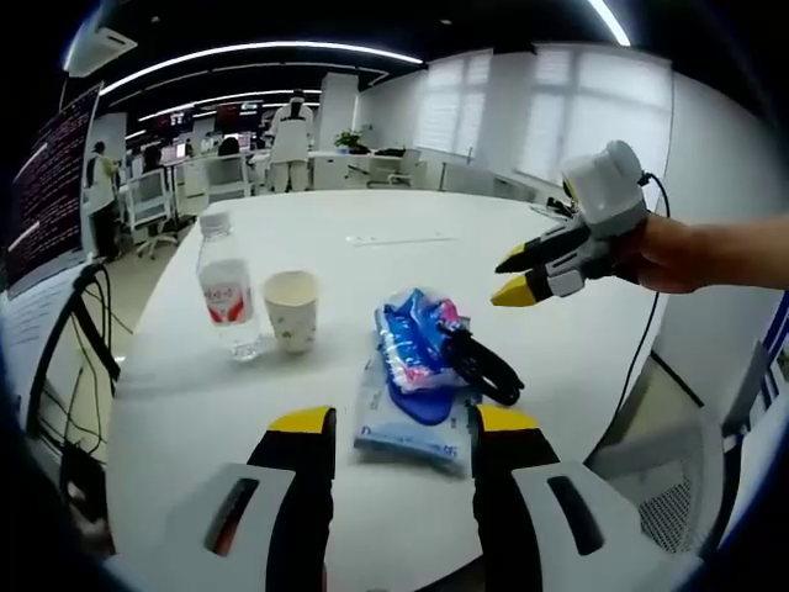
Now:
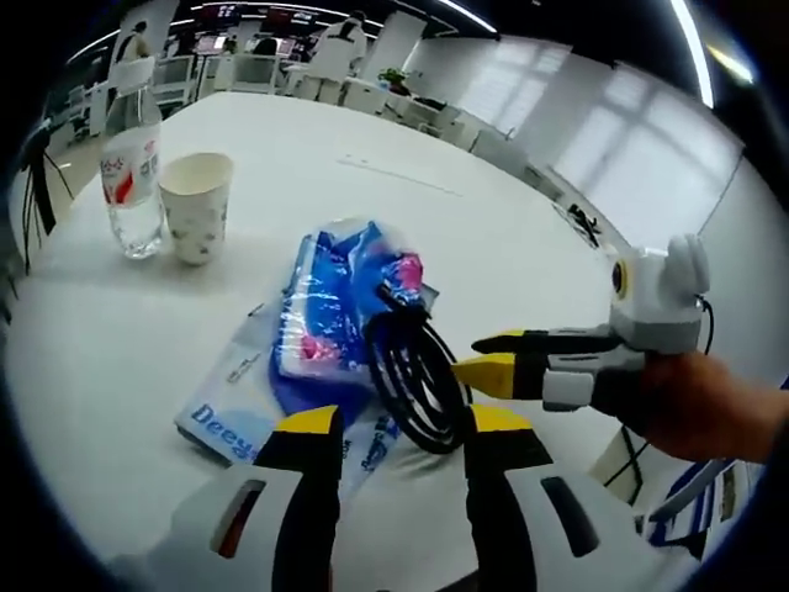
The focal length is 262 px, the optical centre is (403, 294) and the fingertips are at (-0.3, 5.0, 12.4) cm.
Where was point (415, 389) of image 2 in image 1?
[478, 380]
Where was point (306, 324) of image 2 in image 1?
[403, 362]
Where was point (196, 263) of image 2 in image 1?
[303, 350]
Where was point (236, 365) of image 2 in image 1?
[371, 399]
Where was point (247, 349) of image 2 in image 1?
[373, 388]
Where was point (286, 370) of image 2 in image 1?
[406, 390]
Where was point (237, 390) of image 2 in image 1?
[379, 412]
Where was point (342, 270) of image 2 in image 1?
[405, 325]
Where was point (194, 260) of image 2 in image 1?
[301, 349]
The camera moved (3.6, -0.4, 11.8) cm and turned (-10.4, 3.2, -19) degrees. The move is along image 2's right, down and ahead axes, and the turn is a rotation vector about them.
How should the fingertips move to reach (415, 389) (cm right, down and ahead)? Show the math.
Same point in image 1: (478, 380)
Lens distortion: too large to triangulate
Depth by eye ≈ 15.6 cm
Right of the camera ≈ 0.8 cm
Down from the camera ≈ 6.0 cm
From the fingertips = (right, down, depth) - fingertips = (0.8, 6.0, 15.6) - (-0.3, 5.0, 12.4) = (1.1, 1.0, 3.2) cm
Between the fingers? no
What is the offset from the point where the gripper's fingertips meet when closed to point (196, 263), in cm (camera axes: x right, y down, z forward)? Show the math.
Same point in image 1: (303, 350)
Lens distortion: too large to triangulate
Depth by eye ≈ 17.3 cm
Right of the camera ≈ -17.9 cm
Down from the camera ≈ -2.7 cm
From the fingertips = (right, down, depth) - fingertips = (-17.9, -2.7, 17.3) - (-0.3, 5.0, 12.4) = (-17.6, -7.7, 4.9) cm
Between the fingers? no
